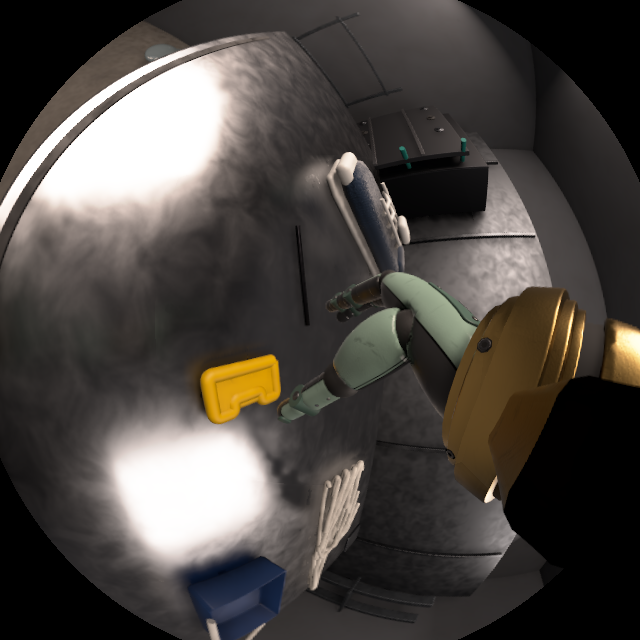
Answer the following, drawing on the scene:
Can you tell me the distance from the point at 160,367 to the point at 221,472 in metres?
0.141

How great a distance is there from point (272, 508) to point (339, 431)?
0.231m

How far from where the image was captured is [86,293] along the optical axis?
0.284ft

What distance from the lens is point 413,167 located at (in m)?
0.811

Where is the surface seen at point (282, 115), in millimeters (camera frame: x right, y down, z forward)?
(-74, -403, 269)

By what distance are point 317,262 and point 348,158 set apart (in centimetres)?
28.3

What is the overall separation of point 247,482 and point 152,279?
0.858 feet

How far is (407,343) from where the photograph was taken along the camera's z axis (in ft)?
0.231

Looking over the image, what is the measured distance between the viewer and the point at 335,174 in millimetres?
402

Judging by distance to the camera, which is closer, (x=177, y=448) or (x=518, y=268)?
(x=177, y=448)

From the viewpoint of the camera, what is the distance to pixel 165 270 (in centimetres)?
14.9

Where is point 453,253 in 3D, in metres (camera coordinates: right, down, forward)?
(0.756, -0.377, 0.982)

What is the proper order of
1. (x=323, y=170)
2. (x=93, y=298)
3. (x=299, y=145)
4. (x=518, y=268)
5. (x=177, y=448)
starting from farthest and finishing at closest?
(x=518, y=268)
(x=323, y=170)
(x=299, y=145)
(x=177, y=448)
(x=93, y=298)

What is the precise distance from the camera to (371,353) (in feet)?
0.254

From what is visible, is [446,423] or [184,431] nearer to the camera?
[446,423]

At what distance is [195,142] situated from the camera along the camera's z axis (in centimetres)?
14.9

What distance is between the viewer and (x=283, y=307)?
0.943ft

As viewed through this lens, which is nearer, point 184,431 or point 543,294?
point 543,294

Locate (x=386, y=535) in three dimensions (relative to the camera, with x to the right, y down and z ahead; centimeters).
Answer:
(39.7, 128.7, 73.0)

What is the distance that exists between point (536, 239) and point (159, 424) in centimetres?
161.2

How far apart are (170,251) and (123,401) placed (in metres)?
0.139

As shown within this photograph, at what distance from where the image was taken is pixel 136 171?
10.4 centimetres

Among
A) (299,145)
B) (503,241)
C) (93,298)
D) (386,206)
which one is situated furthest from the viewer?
(503,241)
